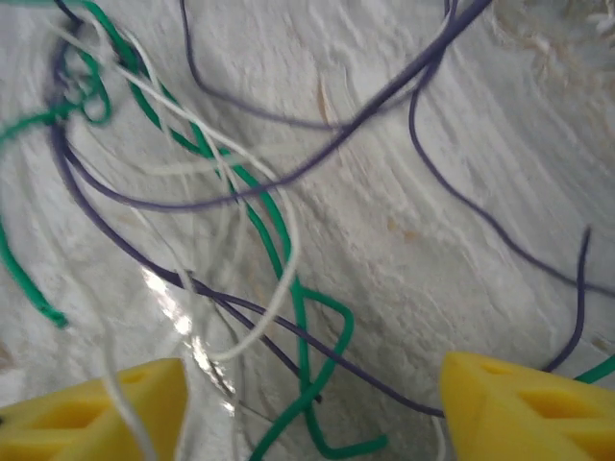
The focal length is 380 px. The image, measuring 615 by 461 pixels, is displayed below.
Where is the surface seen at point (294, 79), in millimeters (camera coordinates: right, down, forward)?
(-6, -63, 156)

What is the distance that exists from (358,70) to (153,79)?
0.300 feet

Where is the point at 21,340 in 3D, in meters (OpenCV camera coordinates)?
(-0.116, 0.044, 0.150)

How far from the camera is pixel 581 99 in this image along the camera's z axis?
135 mm

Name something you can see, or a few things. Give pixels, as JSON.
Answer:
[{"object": "purple cable", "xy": [385, 97]}, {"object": "white cable", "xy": [231, 173]}, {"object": "green cable", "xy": [281, 229]}]

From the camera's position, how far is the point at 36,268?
0.511 ft

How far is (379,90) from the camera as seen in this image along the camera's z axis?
0.148 m

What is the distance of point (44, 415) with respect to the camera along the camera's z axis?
6.7 cm

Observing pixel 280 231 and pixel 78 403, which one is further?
pixel 280 231

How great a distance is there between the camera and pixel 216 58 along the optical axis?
16.4cm

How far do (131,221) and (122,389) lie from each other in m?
0.094

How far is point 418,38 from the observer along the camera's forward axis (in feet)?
0.494

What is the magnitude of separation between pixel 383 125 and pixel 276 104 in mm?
45

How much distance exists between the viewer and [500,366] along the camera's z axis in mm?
81

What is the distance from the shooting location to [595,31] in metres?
0.139

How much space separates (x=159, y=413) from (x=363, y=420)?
0.071 m

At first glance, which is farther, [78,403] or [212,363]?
[212,363]
